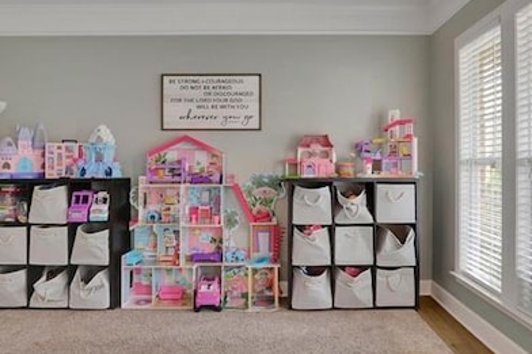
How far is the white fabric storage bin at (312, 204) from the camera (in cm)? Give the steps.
Edges: (292, 204), (331, 204)
Actual size ≈ 30.5 cm
Size in the image = 331 - 292 = 39 px
Focal length ≈ 400 px
Distance = focal length * actual size / size in the image = 400 * 30.5 / 39 = 312.8 cm
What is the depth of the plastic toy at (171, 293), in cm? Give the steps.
Edges: (158, 293), (184, 293)
Actual size ≈ 22.3 cm
Size in the image = 184 - 158 = 26 px
Distance = focal length * actual size / size in the image = 400 * 22.3 / 26 = 343.1 cm
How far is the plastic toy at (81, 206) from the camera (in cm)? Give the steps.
Edges: (83, 190), (76, 222)
Actual size ≈ 26.3 cm
Size in the image = sqrt((83 - 76)^2 + (222 - 190)^2) = 33 px
Distance = focal length * actual size / size in the image = 400 * 26.3 / 33 = 318.8 cm
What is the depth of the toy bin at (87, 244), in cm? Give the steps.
Edges: (89, 223), (89, 265)
Actual size ≈ 32.2 cm
Size in the image = 265 - 223 = 42 px
Distance = focal length * actual size / size in the image = 400 * 32.2 / 42 = 306.7 cm
